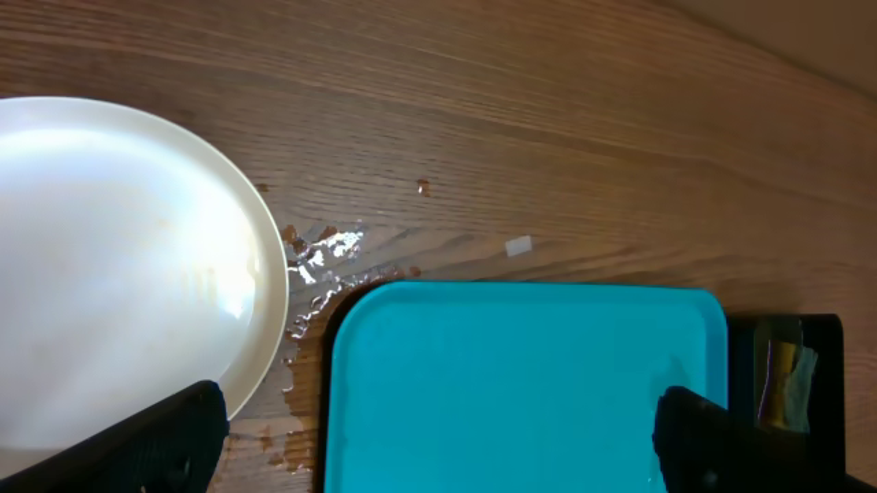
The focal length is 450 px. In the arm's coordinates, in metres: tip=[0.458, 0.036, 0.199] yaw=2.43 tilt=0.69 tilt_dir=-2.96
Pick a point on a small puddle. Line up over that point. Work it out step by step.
Small puddle: pixel (322, 260)
Going straight down, the gripper lands at: (287, 318)
Error right in the picture ≈ 0.021 m
Error up in the picture ≈ 0.037 m
Picture right, in the arm's axes = (cos(yaw), sin(yaw)) = (cos(2.43), sin(2.43)) = (-0.757, 0.653)
Picture up, in the arm's axes = (-sin(yaw), cos(yaw)) = (-0.653, -0.757)
Move = error right × picture right + error up × picture up = 0.021 × (-0.757, 0.653) + 0.037 × (-0.653, -0.757) = (-0.040, -0.014) m
Goal = tip + move = (0.458, 0.036) + (-0.040, -0.014) = (0.418, 0.022) m
Length of the move = √((-0.040)² + (-0.014)²) = 0.042 m
Lined up to begin with (within 0.02 m)? 0.042 ≥ 0.02, so no
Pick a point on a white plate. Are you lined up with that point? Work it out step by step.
White plate: pixel (111, 260)
Going straight down, the gripper lands at: (287, 318)
Error right in the picture ≈ -0.091 m
Error up in the picture ≈ 0.034 m
Picture right, in the arm's axes = (cos(yaw), sin(yaw)) = (cos(2.43), sin(2.43)) = (-0.757, 0.653)
Picture up, in the arm's axes = (-sin(yaw), cos(yaw)) = (-0.653, -0.757)
Move = error right × picture right + error up × picture up = -0.091 × (-0.757, 0.653) + 0.034 × (-0.653, -0.757) = (0.047, -0.085) m
Goal = tip + move = (0.458, 0.036) + (0.047, -0.085) = (0.505, -0.049) m
Length of the move = √(0.047² + (-0.085)²) = 0.097 m
Lined up (within 0.02 m)? 0.097 ≥ 0.02, so no
